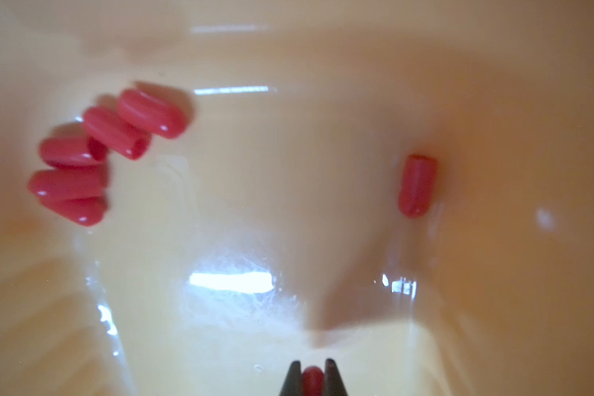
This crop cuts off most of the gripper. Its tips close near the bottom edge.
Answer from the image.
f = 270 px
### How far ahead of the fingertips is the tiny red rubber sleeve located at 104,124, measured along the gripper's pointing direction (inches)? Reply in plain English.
Measured along the approach axis, the fingertips are short of the tiny red rubber sleeve located at 104,124 by 1.0in.

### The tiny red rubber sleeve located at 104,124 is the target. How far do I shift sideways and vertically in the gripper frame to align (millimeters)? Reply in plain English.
The alignment correction needed for the tiny red rubber sleeve located at 104,124 in the gripper's own frame is 65mm to the left and 76mm up.

